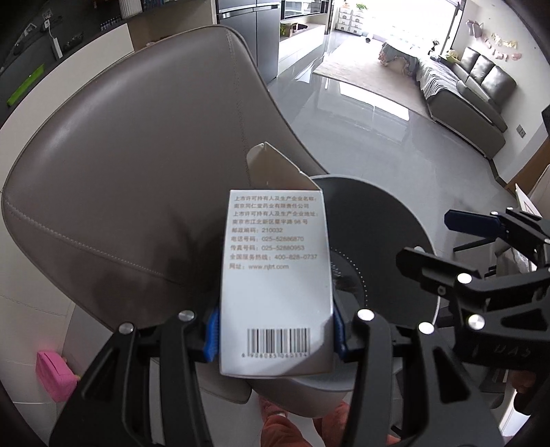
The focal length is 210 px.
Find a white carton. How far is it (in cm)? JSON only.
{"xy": [275, 318], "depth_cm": 8.3}
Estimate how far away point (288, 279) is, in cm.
9.0
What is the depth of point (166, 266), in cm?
27.4
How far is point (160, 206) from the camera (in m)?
0.25
